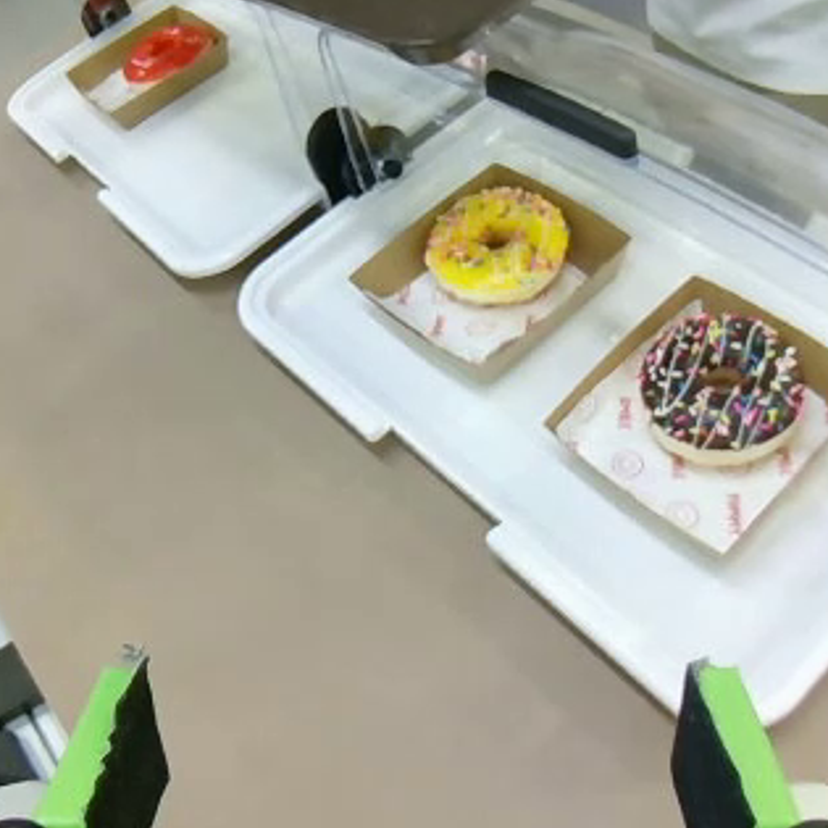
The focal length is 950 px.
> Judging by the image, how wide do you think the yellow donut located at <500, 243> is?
9.0 cm.
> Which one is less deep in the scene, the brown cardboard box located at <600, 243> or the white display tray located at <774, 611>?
The white display tray.
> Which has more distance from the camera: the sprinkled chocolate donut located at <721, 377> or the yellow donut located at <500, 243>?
The yellow donut.
